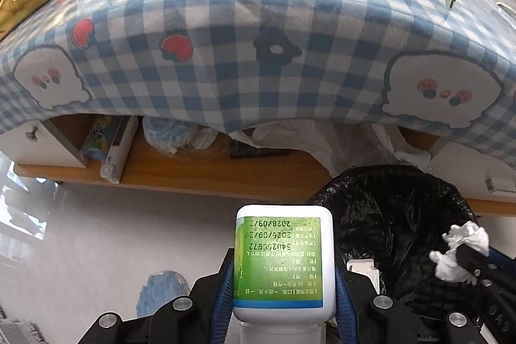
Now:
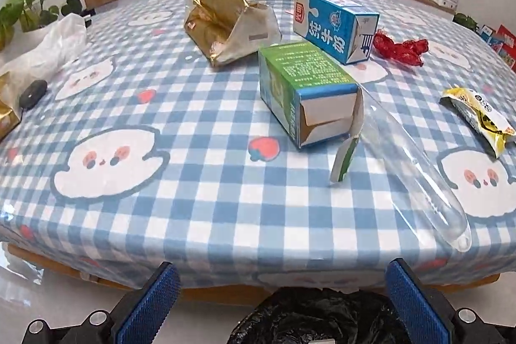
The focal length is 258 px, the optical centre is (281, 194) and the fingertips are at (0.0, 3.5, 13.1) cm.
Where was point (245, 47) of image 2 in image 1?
out of view
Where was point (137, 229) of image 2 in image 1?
out of view
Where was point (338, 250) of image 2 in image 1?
[470, 39]
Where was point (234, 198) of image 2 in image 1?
out of view
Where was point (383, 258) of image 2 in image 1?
[500, 61]
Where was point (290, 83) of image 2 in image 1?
out of view
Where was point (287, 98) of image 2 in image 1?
out of view
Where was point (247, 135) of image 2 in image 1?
out of view
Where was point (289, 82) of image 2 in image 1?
out of view
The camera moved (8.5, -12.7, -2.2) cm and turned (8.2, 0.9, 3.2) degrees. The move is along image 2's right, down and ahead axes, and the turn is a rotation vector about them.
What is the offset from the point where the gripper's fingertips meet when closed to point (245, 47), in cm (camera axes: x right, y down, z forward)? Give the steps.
Match in image 1: out of view, so can't triangulate
Depth by eye: about 22.5 cm
Right of the camera: about -3.6 cm
Down from the camera: about -14.7 cm
Offset = (right, down, depth) - fingertips = (-3.6, -14.7, 22.5) - (0.0, 3.5, 13.1) = (-3.6, -18.2, 9.4) cm
If I closed now, would that point be between the fingertips? no
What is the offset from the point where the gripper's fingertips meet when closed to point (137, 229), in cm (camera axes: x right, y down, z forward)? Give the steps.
Match in image 1: out of view, so can't triangulate
Depth by eye: about 15.0 cm
Right of the camera: about -9.5 cm
Down from the camera: about 2.3 cm
Offset = (right, down, depth) - fingertips = (-9.5, 2.3, 15.0) - (0.0, 3.5, 13.1) = (-9.5, -1.2, 1.9) cm
If I closed now, would that point be between the fingertips? no
